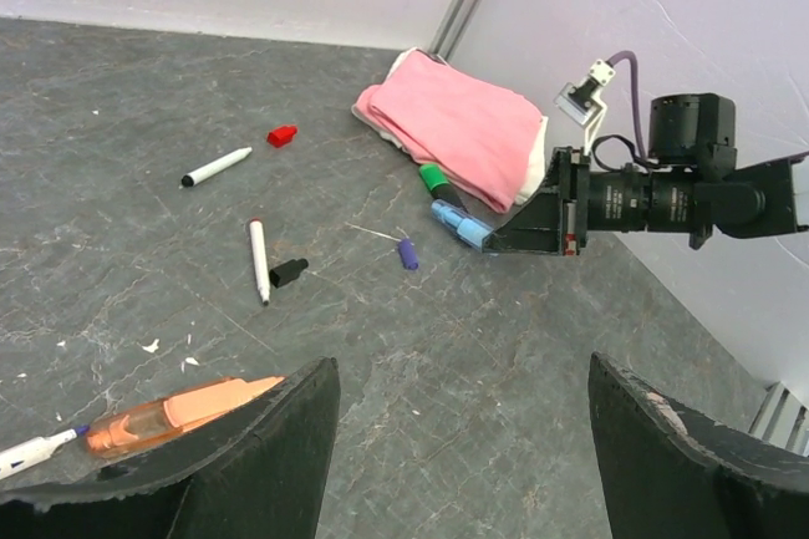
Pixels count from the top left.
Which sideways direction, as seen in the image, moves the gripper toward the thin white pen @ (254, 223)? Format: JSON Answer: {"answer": "left"}
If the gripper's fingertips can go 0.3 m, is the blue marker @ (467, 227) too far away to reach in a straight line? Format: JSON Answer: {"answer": true}
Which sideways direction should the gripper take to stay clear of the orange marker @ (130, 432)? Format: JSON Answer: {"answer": "right"}
